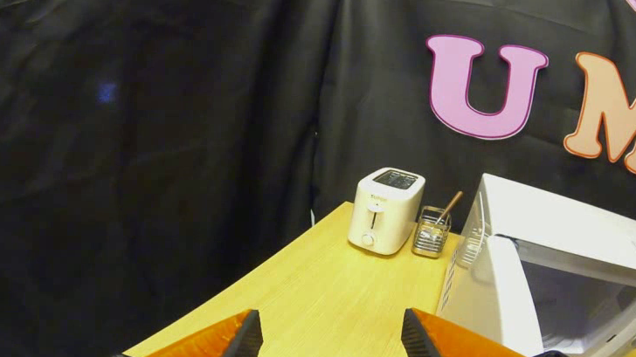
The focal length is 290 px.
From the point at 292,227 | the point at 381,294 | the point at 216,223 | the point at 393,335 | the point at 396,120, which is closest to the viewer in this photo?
the point at 393,335

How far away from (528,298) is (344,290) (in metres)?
0.346

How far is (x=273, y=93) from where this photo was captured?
0.715m

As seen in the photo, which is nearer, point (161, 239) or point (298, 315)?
point (298, 315)

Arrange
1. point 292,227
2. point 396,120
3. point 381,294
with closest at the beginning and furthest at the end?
point 381,294 < point 396,120 < point 292,227

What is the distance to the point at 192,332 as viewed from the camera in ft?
1.012

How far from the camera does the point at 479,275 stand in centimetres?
22.4

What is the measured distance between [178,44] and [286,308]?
56.0 cm

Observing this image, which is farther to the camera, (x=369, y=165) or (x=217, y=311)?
(x=369, y=165)

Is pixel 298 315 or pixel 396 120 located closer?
pixel 298 315

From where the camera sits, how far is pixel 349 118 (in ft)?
2.659

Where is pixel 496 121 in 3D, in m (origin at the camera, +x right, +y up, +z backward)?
(0.453, 0.172, -0.595)

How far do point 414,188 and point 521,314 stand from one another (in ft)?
1.502

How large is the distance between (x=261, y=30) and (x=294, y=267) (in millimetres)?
614

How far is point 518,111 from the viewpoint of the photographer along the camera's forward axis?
54.6 centimetres

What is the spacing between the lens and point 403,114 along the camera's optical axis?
0.745m

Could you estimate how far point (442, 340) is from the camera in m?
0.094

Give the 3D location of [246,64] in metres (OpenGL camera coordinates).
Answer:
(-0.167, 0.303, -0.586)

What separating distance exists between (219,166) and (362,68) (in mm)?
515

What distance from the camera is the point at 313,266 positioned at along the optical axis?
0.499 metres

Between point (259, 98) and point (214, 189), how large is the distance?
283 mm

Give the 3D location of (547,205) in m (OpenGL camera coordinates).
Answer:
(0.335, -0.040, -0.305)

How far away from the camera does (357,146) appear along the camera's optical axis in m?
0.820
